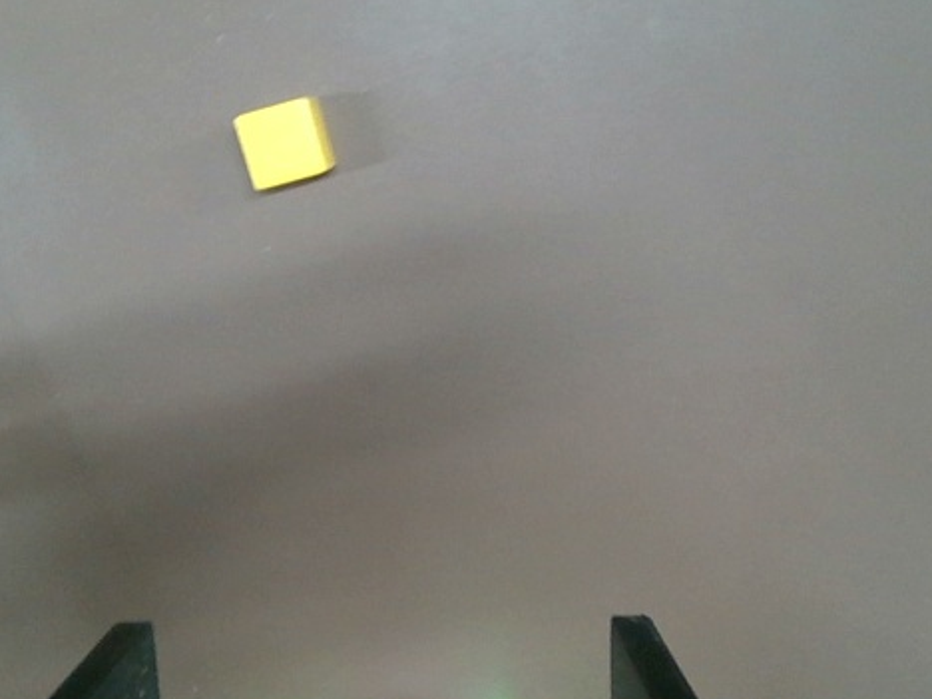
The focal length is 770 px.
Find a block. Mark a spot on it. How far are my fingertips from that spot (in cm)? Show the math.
Where the fingertips would meet: pixel (384, 630), depth ≈ 16.4 cm
Block: pixel (285, 146), depth ≈ 51.2 cm
Forward = object depth − fingertip depth = 51.2 − 16.4 = 34.8 cm
Right of the fingertips ≈ -8.9 cm
Down from the fingertips ≈ -19.5 cm
Total distance = √(forward² + right² + down²) = √(34.8² + (-8.9)² + (-19.5)²) = 40.9 cm
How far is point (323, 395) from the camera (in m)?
0.61
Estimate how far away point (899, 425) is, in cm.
61.0
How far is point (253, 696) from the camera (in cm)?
69.9
